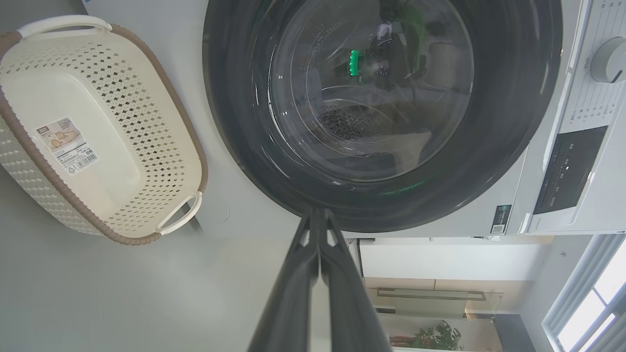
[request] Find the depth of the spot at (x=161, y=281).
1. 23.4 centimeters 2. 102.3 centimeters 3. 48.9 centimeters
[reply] 3
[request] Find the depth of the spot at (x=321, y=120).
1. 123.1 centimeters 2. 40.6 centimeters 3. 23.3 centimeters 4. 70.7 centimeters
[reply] 2
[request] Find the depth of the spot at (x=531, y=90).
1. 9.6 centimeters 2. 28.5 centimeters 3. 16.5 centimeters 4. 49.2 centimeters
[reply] 2
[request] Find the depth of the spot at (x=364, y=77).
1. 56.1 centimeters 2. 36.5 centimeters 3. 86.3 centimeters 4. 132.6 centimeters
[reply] 2
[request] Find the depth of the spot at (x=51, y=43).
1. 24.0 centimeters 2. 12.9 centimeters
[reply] 1
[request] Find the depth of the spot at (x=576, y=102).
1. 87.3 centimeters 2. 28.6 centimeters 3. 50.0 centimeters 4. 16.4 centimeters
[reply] 2
